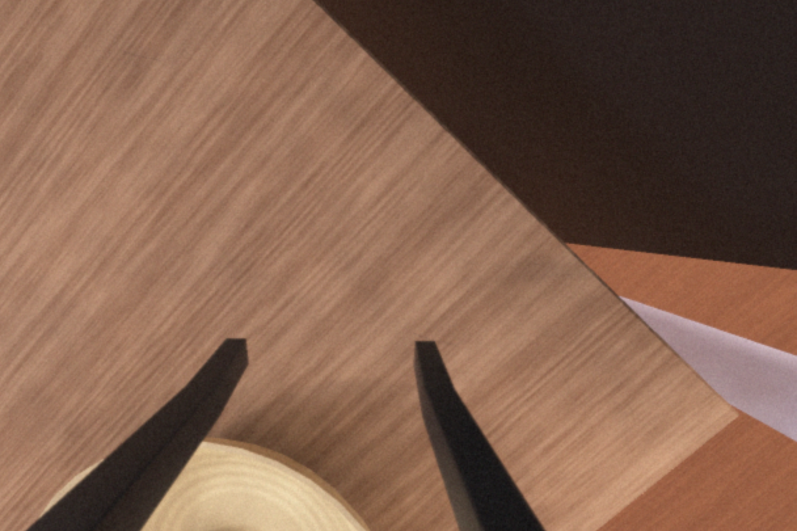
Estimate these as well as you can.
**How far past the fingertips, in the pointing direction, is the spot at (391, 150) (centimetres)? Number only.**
8.3

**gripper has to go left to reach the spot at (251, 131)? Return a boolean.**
true

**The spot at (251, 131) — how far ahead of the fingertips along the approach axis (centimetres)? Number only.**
9.2

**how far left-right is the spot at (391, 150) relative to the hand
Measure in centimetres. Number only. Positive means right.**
+2.5

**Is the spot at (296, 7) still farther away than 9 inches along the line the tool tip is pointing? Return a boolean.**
false

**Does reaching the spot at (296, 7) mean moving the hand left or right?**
left

